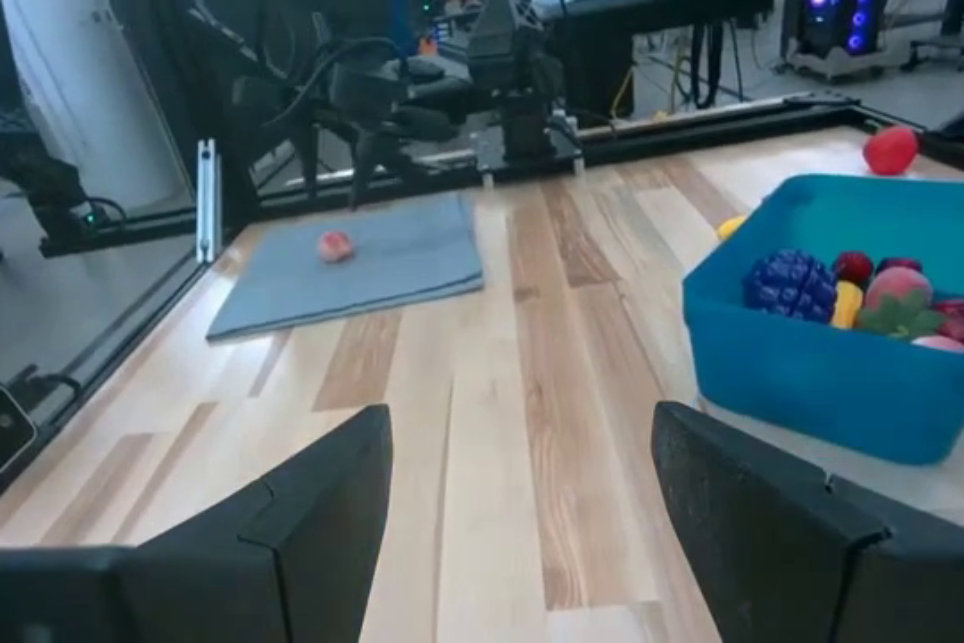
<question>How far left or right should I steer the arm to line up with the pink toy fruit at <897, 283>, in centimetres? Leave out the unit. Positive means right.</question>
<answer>+23.0</answer>
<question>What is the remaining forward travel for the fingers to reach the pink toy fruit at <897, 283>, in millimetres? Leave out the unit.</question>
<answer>213</answer>
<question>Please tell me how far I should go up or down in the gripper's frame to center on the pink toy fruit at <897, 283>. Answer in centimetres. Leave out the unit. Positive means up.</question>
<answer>-3.6</answer>
